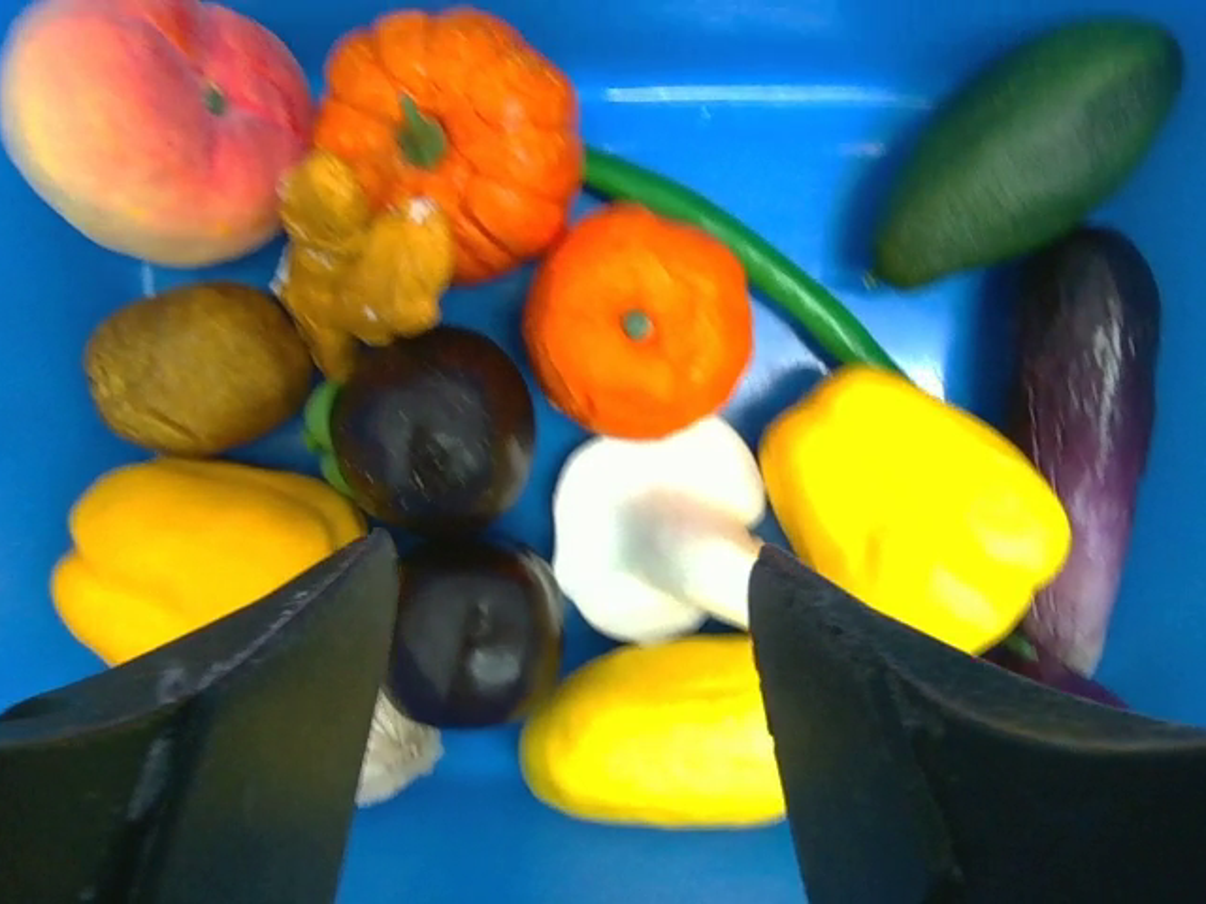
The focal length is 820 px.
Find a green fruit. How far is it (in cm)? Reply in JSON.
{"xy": [1035, 142], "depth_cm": 22.7}
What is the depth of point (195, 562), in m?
0.23
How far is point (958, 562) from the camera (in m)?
0.23
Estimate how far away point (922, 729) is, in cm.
7.1
